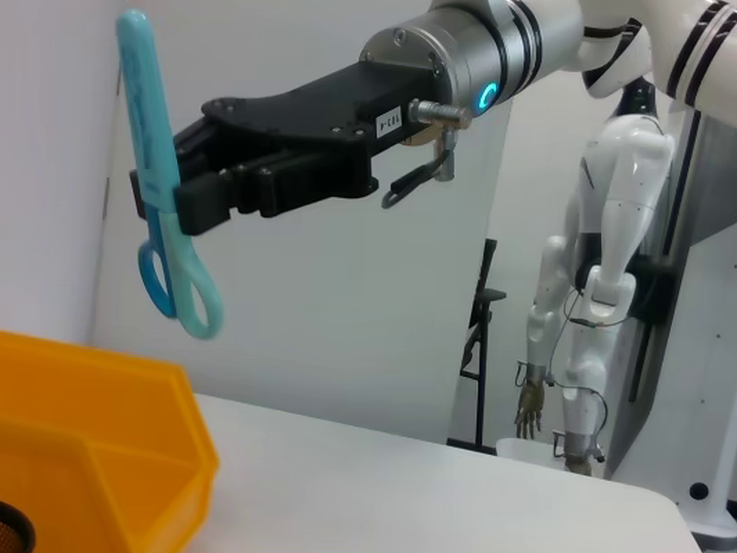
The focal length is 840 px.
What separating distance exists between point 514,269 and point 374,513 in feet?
7.245

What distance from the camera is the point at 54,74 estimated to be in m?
0.739

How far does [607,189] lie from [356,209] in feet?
4.105

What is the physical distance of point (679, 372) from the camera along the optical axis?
6.724 feet

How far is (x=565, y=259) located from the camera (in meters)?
2.324

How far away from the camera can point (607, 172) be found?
1.984m

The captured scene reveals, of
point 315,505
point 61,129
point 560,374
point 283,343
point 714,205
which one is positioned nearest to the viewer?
point 315,505

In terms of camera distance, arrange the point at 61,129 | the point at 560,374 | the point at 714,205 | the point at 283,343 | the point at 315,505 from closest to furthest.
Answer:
the point at 315,505, the point at 61,129, the point at 283,343, the point at 714,205, the point at 560,374

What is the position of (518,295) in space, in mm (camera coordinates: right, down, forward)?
(497, 64, 2817)

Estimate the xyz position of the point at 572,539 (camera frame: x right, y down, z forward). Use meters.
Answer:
(0.161, 0.208, 0.677)

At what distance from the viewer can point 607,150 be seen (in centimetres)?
198.4

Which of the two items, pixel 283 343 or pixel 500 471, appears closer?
pixel 500 471

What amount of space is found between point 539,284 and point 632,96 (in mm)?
593

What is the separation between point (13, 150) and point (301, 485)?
0.365 m

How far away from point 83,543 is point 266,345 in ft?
1.615

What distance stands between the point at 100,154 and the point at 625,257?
52.15 inches

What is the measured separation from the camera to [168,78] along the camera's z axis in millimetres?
873

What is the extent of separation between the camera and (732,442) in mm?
2079

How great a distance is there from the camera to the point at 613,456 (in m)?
2.112

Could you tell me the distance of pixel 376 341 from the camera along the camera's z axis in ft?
2.936

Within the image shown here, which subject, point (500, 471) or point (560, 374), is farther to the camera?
point (560, 374)

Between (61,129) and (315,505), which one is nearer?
(315,505)

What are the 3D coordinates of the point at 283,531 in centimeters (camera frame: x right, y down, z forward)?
(-6.1, 18.4, 60.5)
